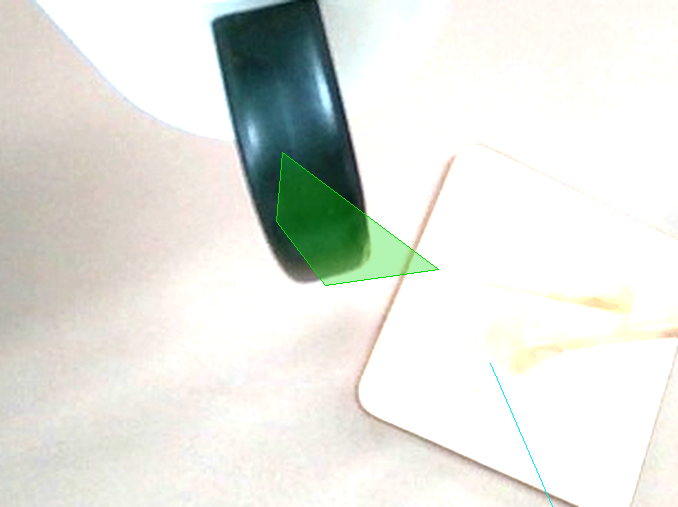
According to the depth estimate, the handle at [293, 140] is 12 cm from the camera.
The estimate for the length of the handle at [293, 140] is 4 cm.
